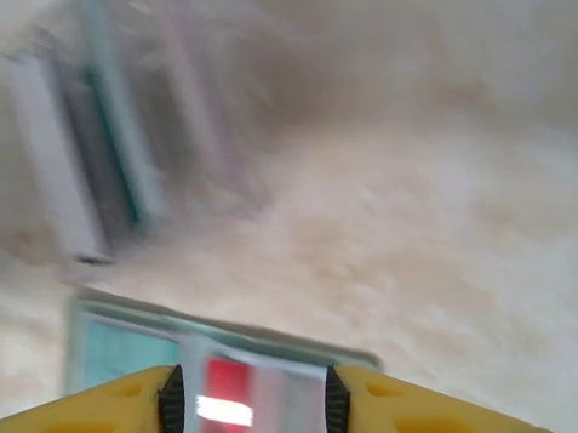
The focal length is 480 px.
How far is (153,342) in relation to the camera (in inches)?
8.81

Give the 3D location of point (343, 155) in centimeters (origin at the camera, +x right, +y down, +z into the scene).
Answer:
(2.2, -2.5, 20.0)

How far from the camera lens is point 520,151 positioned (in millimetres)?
181

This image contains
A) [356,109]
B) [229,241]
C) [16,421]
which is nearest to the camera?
[16,421]

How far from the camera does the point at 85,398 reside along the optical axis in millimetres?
73

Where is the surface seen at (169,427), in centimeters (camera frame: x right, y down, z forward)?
(-2.1, 3.6, 8.1)

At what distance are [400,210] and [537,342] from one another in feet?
0.227

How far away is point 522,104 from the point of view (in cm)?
18.0

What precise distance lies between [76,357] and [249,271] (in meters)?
0.112

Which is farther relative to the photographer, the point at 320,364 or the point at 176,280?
the point at 176,280

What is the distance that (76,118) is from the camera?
182 mm

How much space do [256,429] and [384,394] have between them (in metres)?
0.153

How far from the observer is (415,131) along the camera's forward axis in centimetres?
19.2

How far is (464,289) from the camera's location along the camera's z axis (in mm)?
190

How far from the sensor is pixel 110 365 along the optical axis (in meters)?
0.230

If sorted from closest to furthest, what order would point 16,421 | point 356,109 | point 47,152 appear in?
point 16,421 → point 47,152 → point 356,109

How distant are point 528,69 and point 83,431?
0.182 metres

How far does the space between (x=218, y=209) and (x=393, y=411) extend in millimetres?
157

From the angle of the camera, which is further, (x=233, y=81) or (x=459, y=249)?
(x=233, y=81)

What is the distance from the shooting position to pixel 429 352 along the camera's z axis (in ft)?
0.639

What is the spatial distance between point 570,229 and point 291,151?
0.109 metres

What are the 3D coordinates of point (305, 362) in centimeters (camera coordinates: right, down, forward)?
(0.7, 6.2, 20.7)
